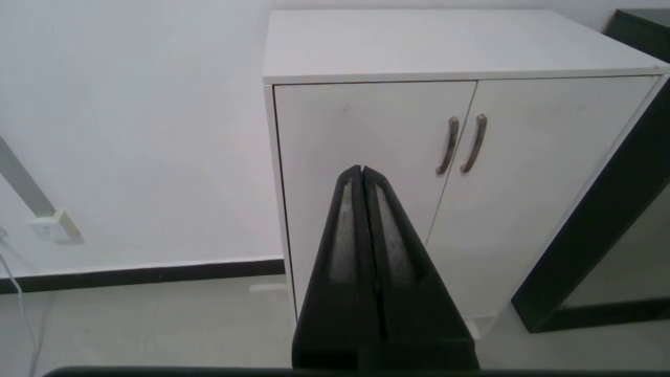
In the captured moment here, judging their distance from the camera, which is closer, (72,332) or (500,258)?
(500,258)

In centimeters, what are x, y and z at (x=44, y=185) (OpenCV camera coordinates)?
(-62.0, -1.5, 73.1)

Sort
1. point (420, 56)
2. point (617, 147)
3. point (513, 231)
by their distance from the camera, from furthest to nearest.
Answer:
point (513, 231)
point (617, 147)
point (420, 56)

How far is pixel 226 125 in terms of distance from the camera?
68.1 centimetres

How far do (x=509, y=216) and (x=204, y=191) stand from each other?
62.6 cm

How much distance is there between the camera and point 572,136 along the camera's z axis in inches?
18.22

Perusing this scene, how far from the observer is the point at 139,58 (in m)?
0.582

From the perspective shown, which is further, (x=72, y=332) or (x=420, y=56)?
(x=72, y=332)

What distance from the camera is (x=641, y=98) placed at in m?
0.436

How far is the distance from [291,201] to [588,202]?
615mm

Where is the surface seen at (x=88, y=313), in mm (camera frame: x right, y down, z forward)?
(-655, 323, 912)

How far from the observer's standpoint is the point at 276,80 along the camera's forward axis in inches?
13.63

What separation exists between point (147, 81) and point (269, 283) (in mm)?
614

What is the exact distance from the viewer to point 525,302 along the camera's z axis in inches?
35.95

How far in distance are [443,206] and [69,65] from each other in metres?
0.661

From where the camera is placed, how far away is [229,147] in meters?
0.715

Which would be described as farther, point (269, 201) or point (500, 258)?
point (269, 201)

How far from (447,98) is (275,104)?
19.6cm

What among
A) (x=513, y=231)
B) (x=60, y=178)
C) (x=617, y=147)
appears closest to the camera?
(x=617, y=147)

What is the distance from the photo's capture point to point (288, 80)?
1.142 feet

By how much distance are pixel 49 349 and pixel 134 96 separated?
0.702 m

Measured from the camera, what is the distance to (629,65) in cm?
40.9

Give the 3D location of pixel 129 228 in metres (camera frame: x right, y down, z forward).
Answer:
(-0.501, 0.088, 0.838)
